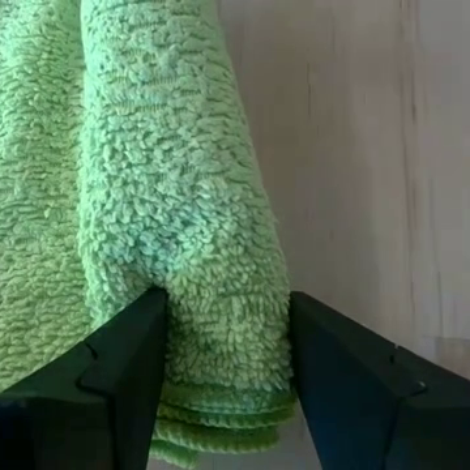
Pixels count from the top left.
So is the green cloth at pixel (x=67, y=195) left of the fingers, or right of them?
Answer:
Easy: left.
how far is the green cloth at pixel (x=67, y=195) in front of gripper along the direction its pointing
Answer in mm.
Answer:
It's 23 mm.
